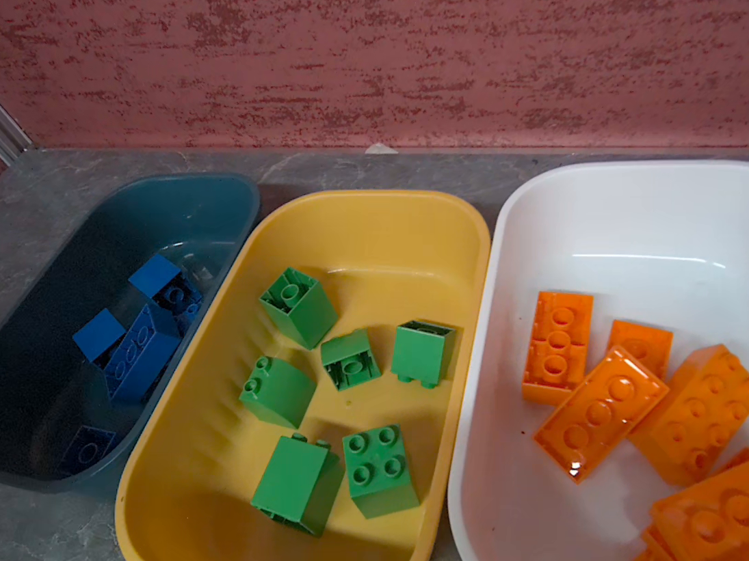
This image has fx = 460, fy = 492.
The green brick seen at (383, 492) is the goal: which vertical direction on screen gets the white tub seen at (711, 250) there?
Down.
Compared to the white tub seen at (711, 250), does the green brick seen at (383, 492) lie to the left or the right in this wrist-camera image?
Left.
How should the long orange lego seen at (620, 389) be displaced, using the camera's left/right, up/down and forward/back directions, so that it sits where the yellow tub seen at (397, 250) is? Report lengths in centimetres.
Left by 11.2 centimeters, then up by 8.7 centimeters, then forward by 9.9 centimeters.
If the yellow tub seen at (397, 250) stays put, does the green brick seen at (383, 492) need a nudge closer to the camera or farther from the camera to meet it?
Farther.
